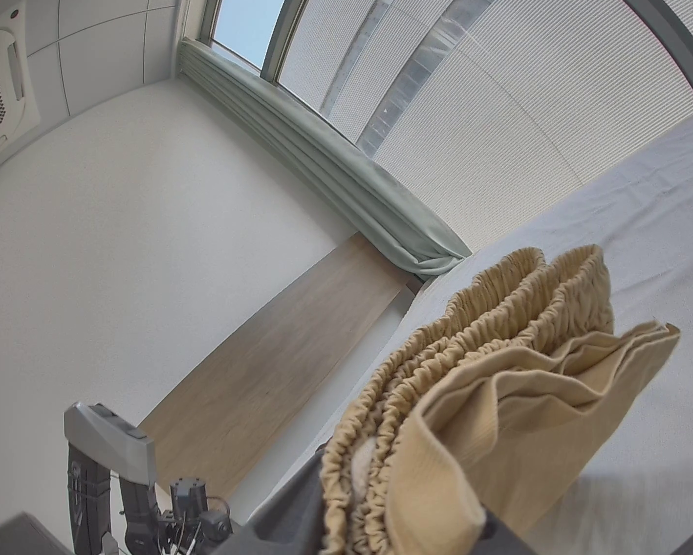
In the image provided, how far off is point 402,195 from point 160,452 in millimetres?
1457

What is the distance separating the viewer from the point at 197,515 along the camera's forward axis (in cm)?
22.3

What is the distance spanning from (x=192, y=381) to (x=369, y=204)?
110.0 cm

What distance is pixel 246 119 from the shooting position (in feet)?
4.741

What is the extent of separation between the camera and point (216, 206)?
1243 millimetres

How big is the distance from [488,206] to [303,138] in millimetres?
1003

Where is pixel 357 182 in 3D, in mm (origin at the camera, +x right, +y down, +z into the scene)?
(52, -478, 1262)

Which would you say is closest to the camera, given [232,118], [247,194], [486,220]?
[486,220]

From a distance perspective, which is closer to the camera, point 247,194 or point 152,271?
point 152,271

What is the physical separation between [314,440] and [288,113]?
5.054 ft

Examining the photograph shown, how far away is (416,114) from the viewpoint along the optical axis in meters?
1.068

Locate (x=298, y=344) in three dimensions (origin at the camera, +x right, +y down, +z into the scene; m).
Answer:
(-0.196, 0.266, 0.998)

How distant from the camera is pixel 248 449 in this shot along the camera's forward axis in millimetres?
735

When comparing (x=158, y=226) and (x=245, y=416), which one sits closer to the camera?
(x=245, y=416)

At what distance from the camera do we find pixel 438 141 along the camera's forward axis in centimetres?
107.1

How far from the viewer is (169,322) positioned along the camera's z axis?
901mm

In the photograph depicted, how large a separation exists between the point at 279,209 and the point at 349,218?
1.247 feet

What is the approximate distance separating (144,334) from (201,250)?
0.446m

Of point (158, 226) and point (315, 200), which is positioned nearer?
point (158, 226)

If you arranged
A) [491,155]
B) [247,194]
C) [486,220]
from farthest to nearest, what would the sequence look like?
[247,194] → [486,220] → [491,155]

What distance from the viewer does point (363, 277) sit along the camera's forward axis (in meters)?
1.276

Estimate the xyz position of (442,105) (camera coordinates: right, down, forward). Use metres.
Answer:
(0.400, -0.772, 0.979)

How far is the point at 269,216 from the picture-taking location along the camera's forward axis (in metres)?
1.319
